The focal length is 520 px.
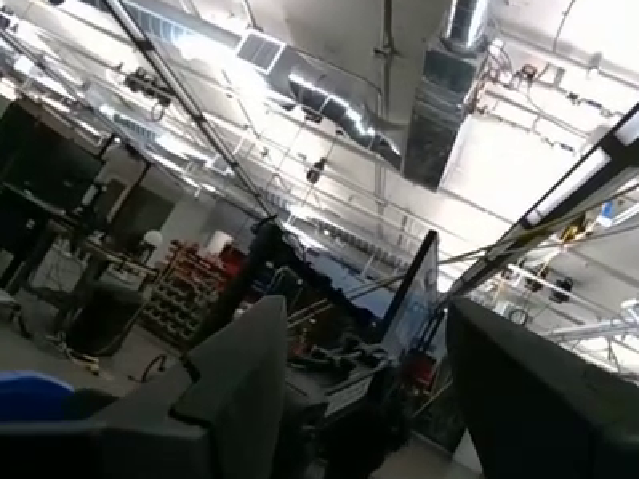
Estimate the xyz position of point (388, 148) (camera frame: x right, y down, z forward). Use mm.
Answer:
(480, -639, 3610)

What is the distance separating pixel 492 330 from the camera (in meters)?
0.087

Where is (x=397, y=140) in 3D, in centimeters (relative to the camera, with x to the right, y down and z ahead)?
(55.1, -69.9, 363.1)

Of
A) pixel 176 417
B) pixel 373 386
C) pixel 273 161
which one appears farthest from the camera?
pixel 273 161

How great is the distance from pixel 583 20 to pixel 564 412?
8.694 feet

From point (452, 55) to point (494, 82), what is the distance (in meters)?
0.558

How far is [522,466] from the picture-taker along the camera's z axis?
7.4 centimetres

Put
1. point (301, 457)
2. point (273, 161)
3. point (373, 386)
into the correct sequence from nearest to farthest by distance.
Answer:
point (301, 457)
point (373, 386)
point (273, 161)

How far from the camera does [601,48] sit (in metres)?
2.336

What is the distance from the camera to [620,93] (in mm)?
2474

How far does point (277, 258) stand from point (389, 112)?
276.9 centimetres

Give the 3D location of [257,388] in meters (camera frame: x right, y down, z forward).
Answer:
(-0.009, 0.021, 0.075)

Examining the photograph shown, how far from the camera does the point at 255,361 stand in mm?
76

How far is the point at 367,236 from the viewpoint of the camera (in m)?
5.045

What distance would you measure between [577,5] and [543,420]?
2605 mm

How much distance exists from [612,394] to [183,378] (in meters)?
0.055

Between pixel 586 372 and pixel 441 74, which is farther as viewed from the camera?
pixel 441 74

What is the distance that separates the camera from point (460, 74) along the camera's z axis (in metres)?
2.474

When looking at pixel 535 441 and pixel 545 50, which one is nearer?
pixel 535 441

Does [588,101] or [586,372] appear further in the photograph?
[588,101]

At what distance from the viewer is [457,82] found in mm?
2546

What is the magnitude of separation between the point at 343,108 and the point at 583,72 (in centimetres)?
143.6

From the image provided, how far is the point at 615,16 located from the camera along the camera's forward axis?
215.3 centimetres
